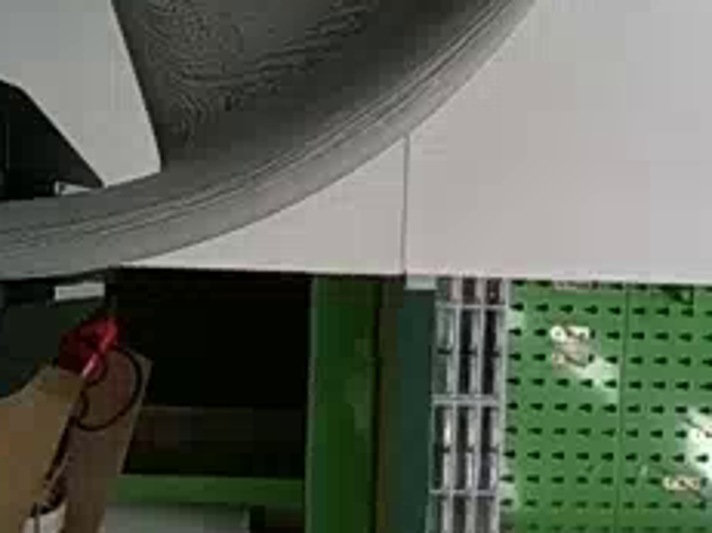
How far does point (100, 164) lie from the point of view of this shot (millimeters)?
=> The camera is 430 millimeters from point (100, 164).
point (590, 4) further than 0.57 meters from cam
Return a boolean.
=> false
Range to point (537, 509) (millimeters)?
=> Estimated at 1334 millimeters.
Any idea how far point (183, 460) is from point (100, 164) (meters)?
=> Close to 1.003 meters.
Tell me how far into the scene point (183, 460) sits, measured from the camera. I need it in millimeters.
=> The camera is 1314 millimeters from point (183, 460).
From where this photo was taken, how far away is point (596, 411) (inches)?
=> The camera is 52.0 inches from point (596, 411).
